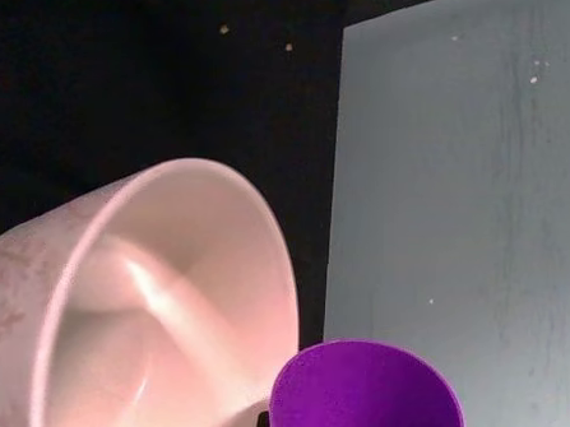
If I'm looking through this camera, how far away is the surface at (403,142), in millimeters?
Approx. 775 millimeters.
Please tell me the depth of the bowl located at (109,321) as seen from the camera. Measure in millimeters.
Approx. 214 millimeters.
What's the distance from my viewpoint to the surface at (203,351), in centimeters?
Approx. 22.9 centimeters.
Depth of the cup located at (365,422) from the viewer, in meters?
Approx. 0.161 meters.
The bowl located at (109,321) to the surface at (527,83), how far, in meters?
Approx. 0.694 meters.
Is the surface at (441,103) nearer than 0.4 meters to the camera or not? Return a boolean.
False
